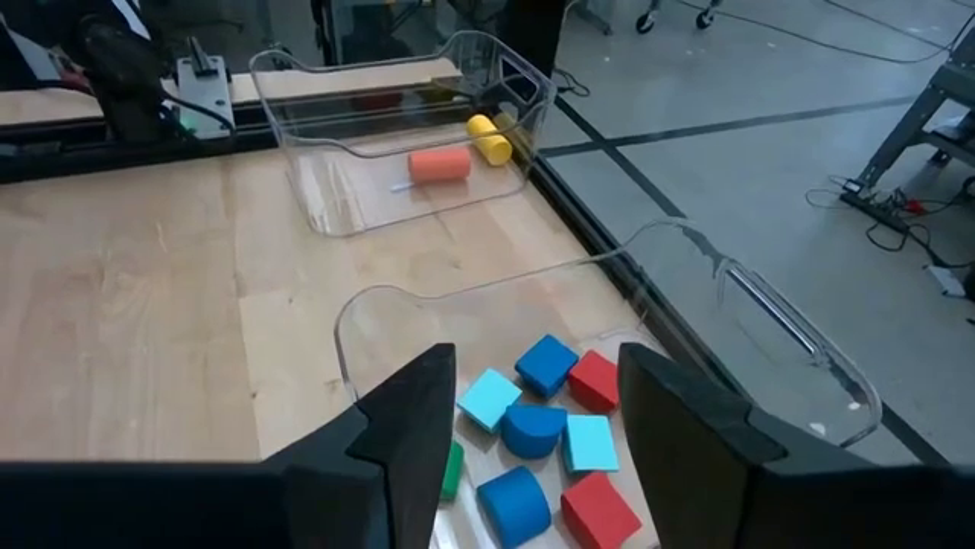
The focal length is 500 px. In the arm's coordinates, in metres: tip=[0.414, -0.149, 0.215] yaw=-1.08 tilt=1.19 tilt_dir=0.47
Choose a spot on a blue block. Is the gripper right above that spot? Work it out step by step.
Blue block: at (509, 494)
Going straight down, the gripper lands: below the picture
Offset right in the picture: about 0.010 m
Offset up in the picture: about 0.056 m
Picture right, in the arm's axes = (cos(yaw), sin(yaw)) = (cos(-1.08), sin(-1.08)) = (0.471, -0.882)
Picture up, in the arm's axes = (-sin(yaw), cos(yaw)) = (0.882, 0.471)
Move = offset right * picture right + offset up * picture up = 0.010 * (0.471, -0.882) + 0.056 * (0.882, 0.471) = (0.054, 0.018) m
New position = tip + move = (0.414, -0.149) + (0.054, 0.018) = (0.468, -0.131) m
Length of the move = sqrt(0.054^2 + 0.018^2) = 0.057 m
Lined up (within 0.02 m)? 0.057 >= 0.02, so no
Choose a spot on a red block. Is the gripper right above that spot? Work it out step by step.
Red block: at (600, 519)
Going straight down, the gripper lands: below the picture
Offset right in the picture: about 0.061 m
Offset up in the picture: about 0.044 m
Picture right, in the arm's axes = (cos(yaw), sin(yaw)) = (cos(-1.08), sin(-1.08)) = (0.471, -0.882)
Picture up, in the arm's axes = (-sin(yaw), cos(yaw)) = (0.882, 0.471)
Move = offset right * picture right + offset up * picture up = 0.061 * (0.471, -0.882) + 0.044 * (0.882, 0.471) = (0.068, -0.033) m
New position = tip + move = (0.414, -0.149) + (0.068, -0.033) = (0.482, -0.182) m
Length of the move = sqrt(0.068^2 + (-0.033)^2) = 0.076 m
Lined up (within 0.02 m)? 0.076 >= 0.02, so no
